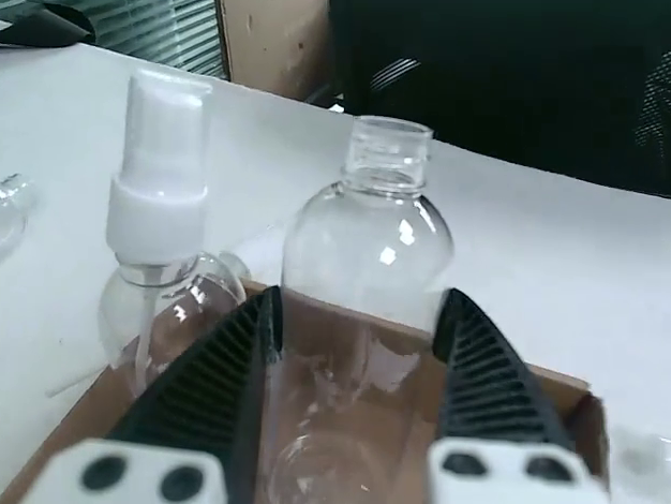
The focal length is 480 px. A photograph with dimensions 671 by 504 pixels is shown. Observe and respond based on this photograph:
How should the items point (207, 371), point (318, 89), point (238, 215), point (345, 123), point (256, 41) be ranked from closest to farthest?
point (207, 371), point (238, 215), point (345, 123), point (256, 41), point (318, 89)

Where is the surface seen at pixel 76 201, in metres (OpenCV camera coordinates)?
(-0.172, -0.034, 0.327)

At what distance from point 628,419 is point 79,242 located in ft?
1.016

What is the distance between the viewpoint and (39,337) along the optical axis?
0.797 ft

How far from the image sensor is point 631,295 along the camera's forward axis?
283 millimetres

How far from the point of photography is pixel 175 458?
0.236 ft

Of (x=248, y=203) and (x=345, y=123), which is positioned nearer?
(x=248, y=203)

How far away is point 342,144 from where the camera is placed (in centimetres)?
39.9

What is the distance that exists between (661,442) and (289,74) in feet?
3.595

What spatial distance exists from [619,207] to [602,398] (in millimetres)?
177

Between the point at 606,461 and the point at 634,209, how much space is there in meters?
0.256

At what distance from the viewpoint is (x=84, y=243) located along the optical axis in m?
0.295

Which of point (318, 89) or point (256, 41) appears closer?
point (256, 41)

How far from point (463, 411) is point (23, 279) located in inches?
10.53

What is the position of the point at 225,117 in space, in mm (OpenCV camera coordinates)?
(-96, -117, 424)

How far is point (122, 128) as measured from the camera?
402 millimetres

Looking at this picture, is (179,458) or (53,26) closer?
(179,458)

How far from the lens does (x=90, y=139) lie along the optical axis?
386mm

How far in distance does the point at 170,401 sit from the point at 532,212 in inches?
12.13

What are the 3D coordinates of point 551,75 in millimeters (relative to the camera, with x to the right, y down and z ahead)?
(174, -142, 387)

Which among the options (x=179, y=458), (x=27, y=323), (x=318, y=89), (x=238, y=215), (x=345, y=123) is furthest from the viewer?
(x=318, y=89)

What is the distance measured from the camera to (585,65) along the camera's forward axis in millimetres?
370

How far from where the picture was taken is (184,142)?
111 mm
